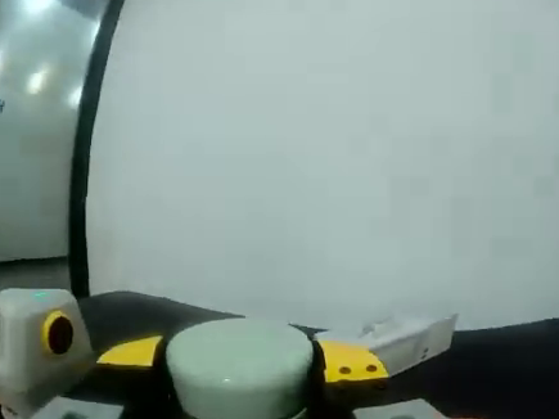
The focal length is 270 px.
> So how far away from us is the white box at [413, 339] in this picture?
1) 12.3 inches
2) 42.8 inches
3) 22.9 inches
1
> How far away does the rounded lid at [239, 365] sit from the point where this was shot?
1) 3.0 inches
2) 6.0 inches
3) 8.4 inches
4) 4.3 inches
1
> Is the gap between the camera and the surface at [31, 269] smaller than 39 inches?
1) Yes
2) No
1
